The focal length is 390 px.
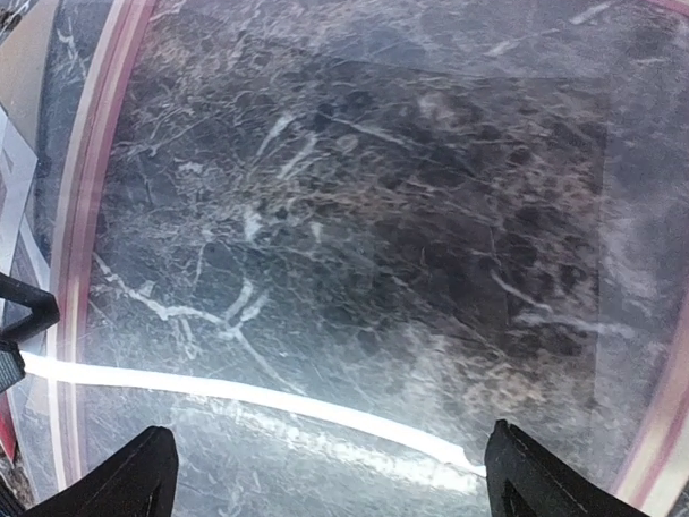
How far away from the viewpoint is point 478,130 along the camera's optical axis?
0.13 meters

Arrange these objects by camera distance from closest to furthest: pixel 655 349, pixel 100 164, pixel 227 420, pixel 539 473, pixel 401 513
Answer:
pixel 539 473, pixel 655 349, pixel 401 513, pixel 227 420, pixel 100 164

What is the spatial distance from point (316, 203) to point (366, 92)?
0.161 feet

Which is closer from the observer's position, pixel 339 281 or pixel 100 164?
pixel 339 281

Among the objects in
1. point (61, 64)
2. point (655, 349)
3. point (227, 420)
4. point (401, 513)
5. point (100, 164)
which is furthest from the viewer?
point (61, 64)

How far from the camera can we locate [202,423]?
176 mm

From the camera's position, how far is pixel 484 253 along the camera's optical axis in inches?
5.19

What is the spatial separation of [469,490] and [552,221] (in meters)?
0.11

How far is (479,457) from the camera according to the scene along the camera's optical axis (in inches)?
5.18

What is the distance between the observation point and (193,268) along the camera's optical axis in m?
0.17

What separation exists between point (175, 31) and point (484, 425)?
0.817 ft

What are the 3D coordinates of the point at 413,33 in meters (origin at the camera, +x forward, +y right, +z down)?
(0.138, 0.028, -0.091)

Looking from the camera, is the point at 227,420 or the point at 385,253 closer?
the point at 385,253

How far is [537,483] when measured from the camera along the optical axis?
0.07 meters

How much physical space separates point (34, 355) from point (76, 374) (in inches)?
2.63

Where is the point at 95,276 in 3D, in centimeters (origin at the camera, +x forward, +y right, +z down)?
(20.3, -15.1, 1.1)

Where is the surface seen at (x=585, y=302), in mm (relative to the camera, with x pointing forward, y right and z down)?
(119, 85, 15)

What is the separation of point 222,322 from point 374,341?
0.233ft

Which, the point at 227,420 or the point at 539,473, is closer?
the point at 539,473

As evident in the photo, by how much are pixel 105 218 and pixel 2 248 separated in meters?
0.17

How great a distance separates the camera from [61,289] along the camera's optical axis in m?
0.19

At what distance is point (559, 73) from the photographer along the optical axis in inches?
4.70

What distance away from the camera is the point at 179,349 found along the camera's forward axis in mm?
179
